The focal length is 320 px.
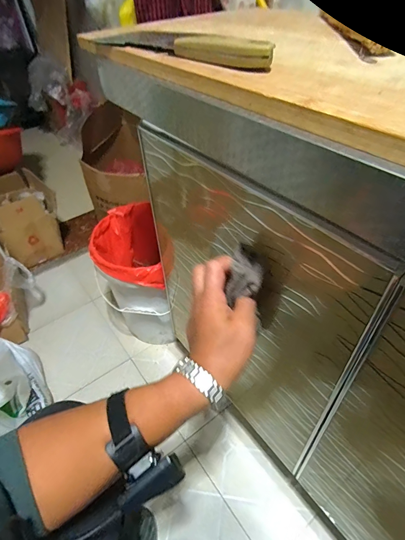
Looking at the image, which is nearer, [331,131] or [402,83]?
[331,131]

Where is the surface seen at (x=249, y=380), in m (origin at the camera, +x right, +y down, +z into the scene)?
(0.130, 0.306, 0.893)

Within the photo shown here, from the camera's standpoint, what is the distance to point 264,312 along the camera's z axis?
458 mm

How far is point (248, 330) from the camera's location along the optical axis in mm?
371

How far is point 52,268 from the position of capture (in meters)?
1.257

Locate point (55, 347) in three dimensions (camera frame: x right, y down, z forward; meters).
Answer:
(-0.471, 0.247, 1.032)

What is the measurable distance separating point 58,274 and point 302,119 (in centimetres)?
117.5

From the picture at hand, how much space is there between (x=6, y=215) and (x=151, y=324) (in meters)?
0.641

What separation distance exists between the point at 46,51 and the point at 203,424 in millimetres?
2033

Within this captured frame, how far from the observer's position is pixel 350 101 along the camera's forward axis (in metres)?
0.238

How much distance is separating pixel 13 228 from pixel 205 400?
3.481ft

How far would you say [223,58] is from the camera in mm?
304

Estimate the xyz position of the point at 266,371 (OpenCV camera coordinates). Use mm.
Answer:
(176, 280, 892)

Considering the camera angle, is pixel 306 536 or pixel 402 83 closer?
pixel 402 83

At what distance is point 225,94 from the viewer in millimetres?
296

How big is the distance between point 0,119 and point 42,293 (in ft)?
2.223

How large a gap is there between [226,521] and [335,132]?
790 millimetres

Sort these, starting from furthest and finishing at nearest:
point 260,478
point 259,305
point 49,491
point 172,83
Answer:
1. point 260,478
2. point 259,305
3. point 172,83
4. point 49,491

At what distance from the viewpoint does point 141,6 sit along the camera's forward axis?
83.8 cm

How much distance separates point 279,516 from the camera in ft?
2.250

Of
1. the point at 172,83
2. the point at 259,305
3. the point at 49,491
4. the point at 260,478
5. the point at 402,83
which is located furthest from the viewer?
the point at 260,478

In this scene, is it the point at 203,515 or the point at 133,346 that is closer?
the point at 203,515

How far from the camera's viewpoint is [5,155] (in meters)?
1.296
